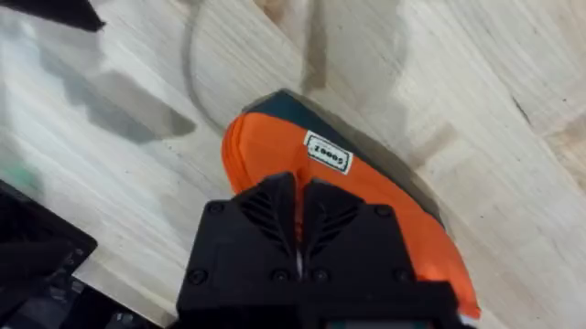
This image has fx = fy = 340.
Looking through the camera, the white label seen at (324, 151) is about 23.2cm away.
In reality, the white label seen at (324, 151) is 1.7cm wide.
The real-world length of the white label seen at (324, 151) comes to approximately 3.6cm.
